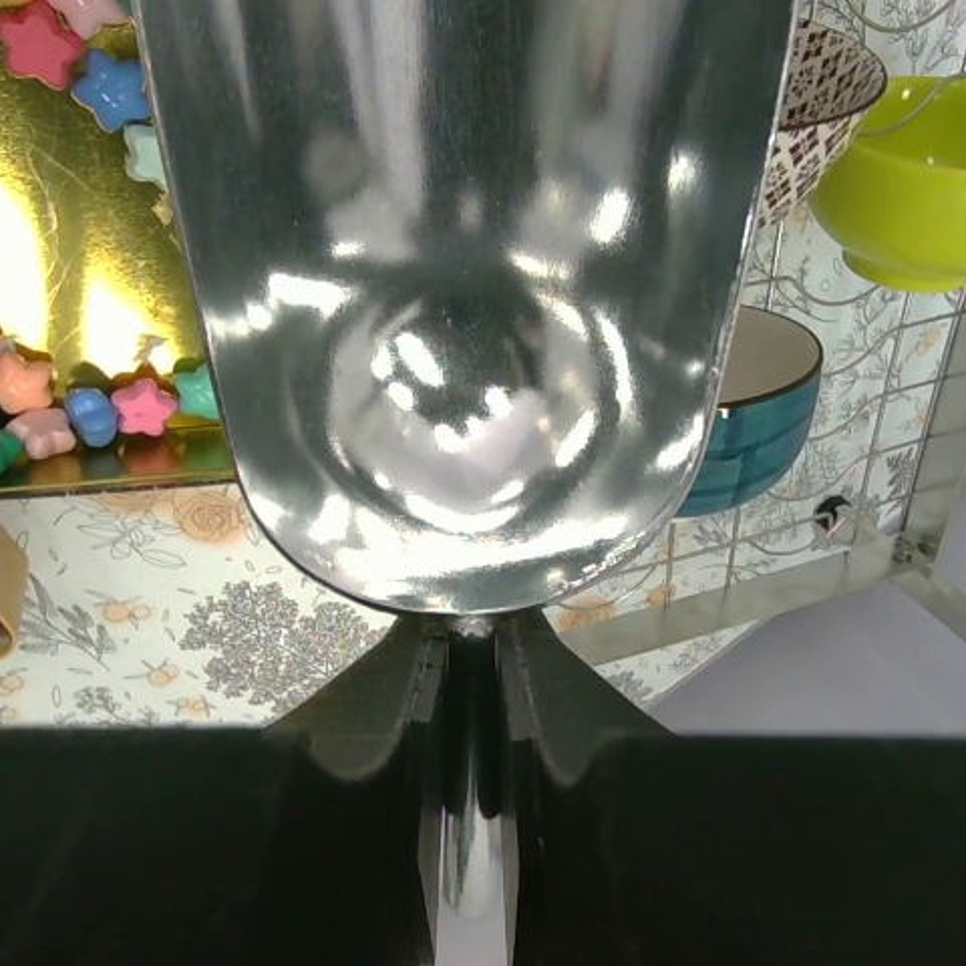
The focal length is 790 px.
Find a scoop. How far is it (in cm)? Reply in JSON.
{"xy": [467, 216], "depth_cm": 8.7}
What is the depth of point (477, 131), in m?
0.08
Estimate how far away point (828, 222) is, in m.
0.31
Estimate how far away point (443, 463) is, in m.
0.10
